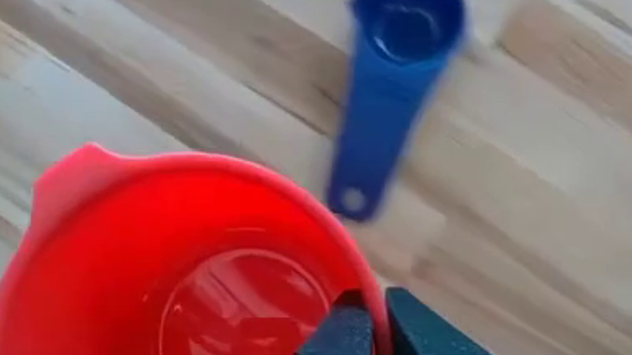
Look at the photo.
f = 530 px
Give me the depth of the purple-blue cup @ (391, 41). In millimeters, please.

~279 mm.

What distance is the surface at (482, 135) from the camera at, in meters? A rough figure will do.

~0.27 m.

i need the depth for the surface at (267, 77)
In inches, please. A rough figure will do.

~11 in.

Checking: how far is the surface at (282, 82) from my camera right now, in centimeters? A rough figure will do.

~29 cm.

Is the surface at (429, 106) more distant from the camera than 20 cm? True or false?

True.

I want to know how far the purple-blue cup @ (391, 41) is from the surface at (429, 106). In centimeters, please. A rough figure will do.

~4 cm.

